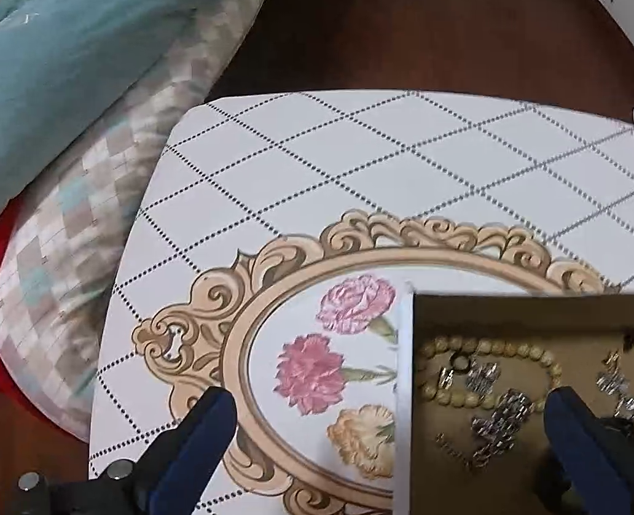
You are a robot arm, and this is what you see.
[request] Assess if the point at (414, 118) is at a larger distance from the camera than the point at (251, 318).
[reply] Yes.
[request] The point at (185, 256) and the point at (500, 177): distance? [mm] No need to be exact. Reply in plain English.
[reply] They're about 239mm apart.
[request] How far away does the point at (481, 185) sit from the point where this was shot? [mm] No need to be exact. Reply in plain English.
[reply] 249mm or so.
[request] what is distance between the point at (463, 47) and the point at (414, 118)
[mm] No need to be exact. Reply in plain English.
[reply] ~931mm
[request] Camera-to-point at (158, 321) range? [mm] No need to be exact. Reply in plain English.
[reply] It's 250mm away.
[request] Need the farther of the point at (500, 177) and the point at (463, 47) from the camera. Reply in plain English.
[reply] The point at (463, 47) is the more distant one.
[request] Measure the straight-line distance from the point at (481, 185) to the point at (158, 321). [mm] No need to be exact. Reply in plain English.
[reply] About 251mm, straight-line.
